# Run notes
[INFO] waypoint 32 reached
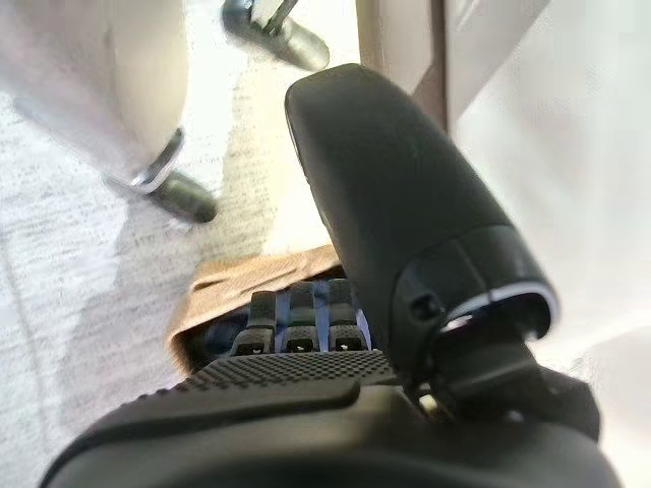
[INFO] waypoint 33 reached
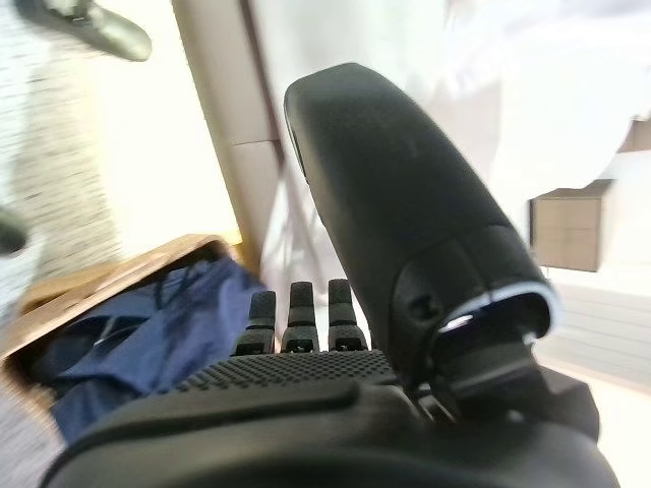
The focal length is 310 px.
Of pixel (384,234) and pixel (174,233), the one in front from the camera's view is pixel (384,234).
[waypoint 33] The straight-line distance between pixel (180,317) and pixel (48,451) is 54.4 centimetres.
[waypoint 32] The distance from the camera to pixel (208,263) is 70.4 centimetres.
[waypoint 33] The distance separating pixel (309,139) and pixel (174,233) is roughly 79.7 centimetres.
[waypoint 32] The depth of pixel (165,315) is 69.9 centimetres.
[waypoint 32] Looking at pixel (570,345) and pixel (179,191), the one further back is pixel (179,191).
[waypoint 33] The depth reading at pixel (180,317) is 45.3 centimetres.
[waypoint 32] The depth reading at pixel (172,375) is 73.4 centimetres.
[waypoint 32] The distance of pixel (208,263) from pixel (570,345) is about 66.3 centimetres.
